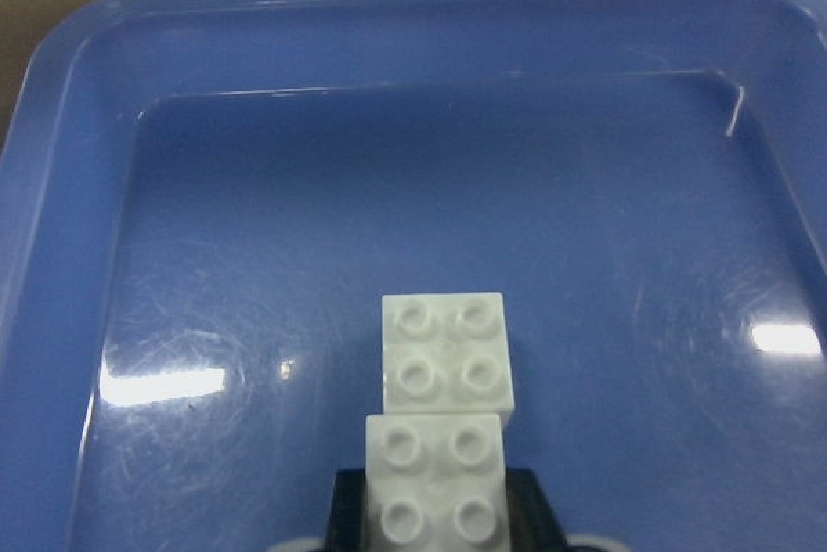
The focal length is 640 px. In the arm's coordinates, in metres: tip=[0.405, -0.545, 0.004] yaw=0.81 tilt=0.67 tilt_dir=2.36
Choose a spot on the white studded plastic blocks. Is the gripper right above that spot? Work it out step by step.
White studded plastic blocks: pixel (441, 422)
Where the gripper would land: (434, 509)
Gap right in the picture ≈ 0.000 m
Gap up in the picture ≈ 0.016 m
Picture right, in the arm's axes = (cos(yaw), sin(yaw)) = (cos(0.81), sin(0.81)) = (0.689, 0.724)
Picture up, in the arm's axes = (-sin(yaw), cos(yaw)) = (-0.724, 0.689)
Move = gap right · picture right + gap up · picture up = 0.000 · (0.689, 0.724) + 0.016 · (-0.724, 0.689) = (-0.012, 0.011) m
Goal = tip + move = (0.405, -0.545) + (-0.012, 0.011) = (0.393, -0.534) m
Length of the move = √((-0.012)² + 0.011²) = 0.016 m
Lined up (within 0.02 m)? 0.016 < 0.02, so yes
